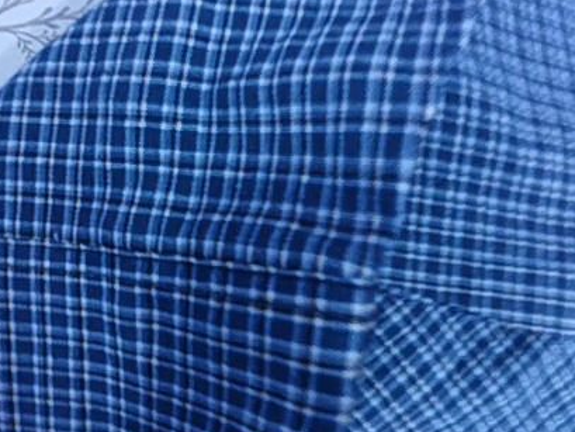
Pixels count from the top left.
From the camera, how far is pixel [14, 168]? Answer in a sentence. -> It's 9.9 cm away.
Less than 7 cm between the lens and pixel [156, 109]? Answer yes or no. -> No.
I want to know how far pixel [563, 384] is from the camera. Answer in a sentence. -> I'd estimate 12.7 cm.
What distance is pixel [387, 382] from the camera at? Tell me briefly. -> Maybe 12.1 cm.
